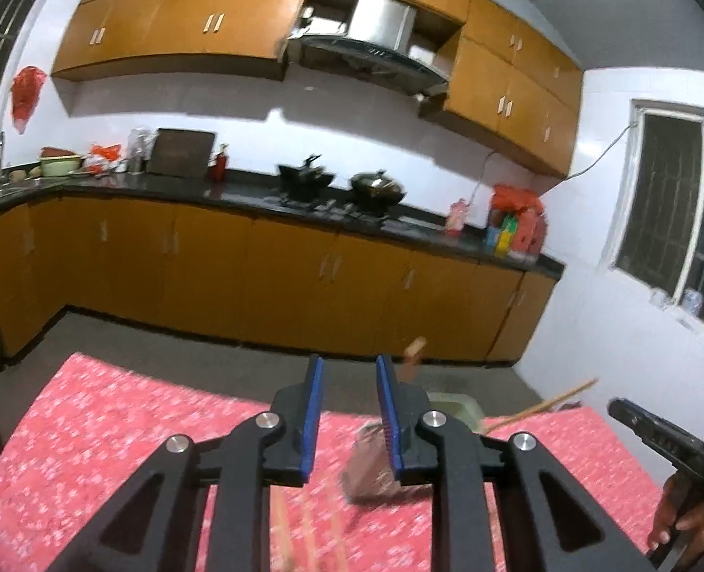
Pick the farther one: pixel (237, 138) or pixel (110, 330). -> Pixel (237, 138).
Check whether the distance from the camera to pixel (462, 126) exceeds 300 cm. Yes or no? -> No.
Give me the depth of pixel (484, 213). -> 203 cm.
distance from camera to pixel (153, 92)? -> 128 cm.
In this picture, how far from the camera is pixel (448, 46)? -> 132 cm.
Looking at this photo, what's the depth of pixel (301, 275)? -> 137 cm.
